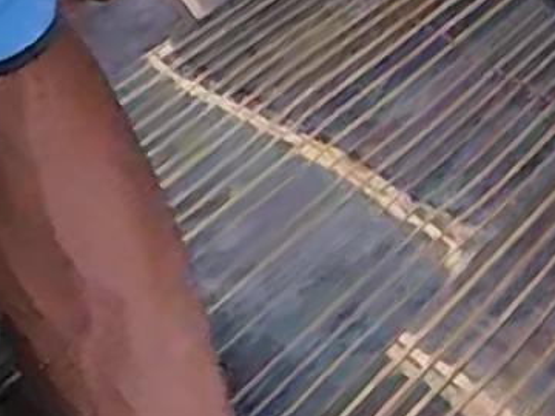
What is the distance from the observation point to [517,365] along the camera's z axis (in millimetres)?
478

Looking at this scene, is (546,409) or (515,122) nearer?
(546,409)

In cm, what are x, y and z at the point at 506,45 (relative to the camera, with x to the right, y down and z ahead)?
(16.3, -11.6, 65.4)

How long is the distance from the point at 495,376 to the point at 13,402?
236mm

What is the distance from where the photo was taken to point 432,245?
0.532 meters

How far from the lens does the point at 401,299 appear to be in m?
0.509

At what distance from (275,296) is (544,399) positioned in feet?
0.492

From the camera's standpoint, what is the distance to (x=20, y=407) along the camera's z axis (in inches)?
18.19

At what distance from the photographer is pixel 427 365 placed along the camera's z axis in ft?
1.585

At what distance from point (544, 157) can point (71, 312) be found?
0.357 m

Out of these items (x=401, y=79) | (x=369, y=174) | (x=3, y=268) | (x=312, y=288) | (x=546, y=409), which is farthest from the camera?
(x=401, y=79)

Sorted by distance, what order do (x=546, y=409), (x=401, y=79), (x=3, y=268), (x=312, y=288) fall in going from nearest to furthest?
1. (x=3, y=268)
2. (x=546, y=409)
3. (x=312, y=288)
4. (x=401, y=79)

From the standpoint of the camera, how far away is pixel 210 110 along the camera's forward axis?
61.5cm

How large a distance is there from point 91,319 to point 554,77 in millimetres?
404

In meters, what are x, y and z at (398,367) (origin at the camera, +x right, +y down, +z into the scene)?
(0.063, 0.082, 0.485)

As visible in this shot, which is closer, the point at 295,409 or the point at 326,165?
the point at 295,409

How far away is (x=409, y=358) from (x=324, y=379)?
45mm

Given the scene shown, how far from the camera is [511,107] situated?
608mm

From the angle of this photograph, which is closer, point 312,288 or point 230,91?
point 312,288

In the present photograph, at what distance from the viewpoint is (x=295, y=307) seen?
1.658 feet

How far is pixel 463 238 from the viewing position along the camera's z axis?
530 mm

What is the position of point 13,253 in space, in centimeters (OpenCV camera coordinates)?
(-8.7, 1.5, 32.3)

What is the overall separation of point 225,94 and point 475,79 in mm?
173
